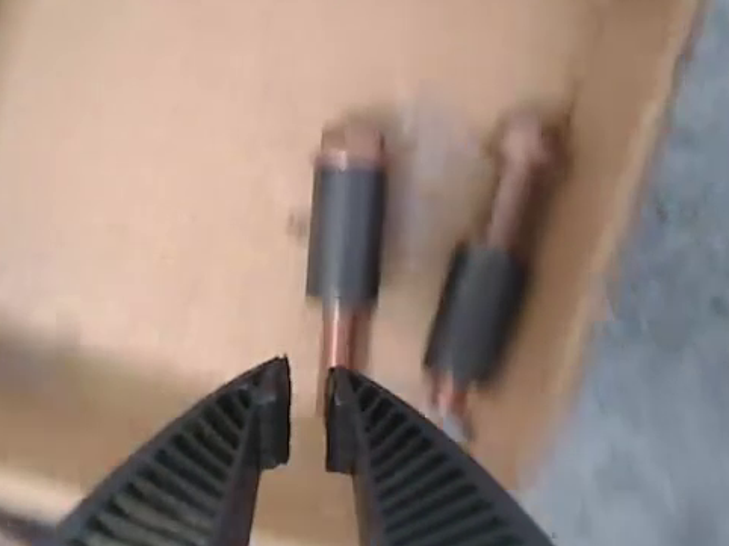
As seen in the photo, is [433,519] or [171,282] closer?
[433,519]

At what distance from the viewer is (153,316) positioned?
185 millimetres

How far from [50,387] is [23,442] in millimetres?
31

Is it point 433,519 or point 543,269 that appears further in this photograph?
point 543,269

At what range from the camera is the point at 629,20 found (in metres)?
0.168

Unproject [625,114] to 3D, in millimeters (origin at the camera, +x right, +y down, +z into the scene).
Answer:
(59, -36, 157)

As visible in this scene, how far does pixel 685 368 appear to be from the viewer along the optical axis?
186 millimetres

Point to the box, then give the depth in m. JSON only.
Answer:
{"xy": [91, 136], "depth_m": 0.184}

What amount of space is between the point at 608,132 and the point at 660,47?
0.021 metres

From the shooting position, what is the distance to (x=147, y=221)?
18.5cm

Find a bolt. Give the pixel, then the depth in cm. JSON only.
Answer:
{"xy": [350, 150], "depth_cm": 17.0}

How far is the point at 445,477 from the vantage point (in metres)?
0.103

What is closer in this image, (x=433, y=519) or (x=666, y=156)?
(x=433, y=519)

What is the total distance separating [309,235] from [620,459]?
0.103 meters

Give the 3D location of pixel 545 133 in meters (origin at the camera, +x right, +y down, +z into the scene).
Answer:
(0.047, -0.036, 0.178)

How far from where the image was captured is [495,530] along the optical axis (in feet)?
0.301

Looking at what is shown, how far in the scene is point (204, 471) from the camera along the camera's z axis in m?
0.101

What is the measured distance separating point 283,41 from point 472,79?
0.052 m

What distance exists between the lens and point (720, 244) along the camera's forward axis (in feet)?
0.602

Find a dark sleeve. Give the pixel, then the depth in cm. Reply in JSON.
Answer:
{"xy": [347, 227], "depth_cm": 17.2}
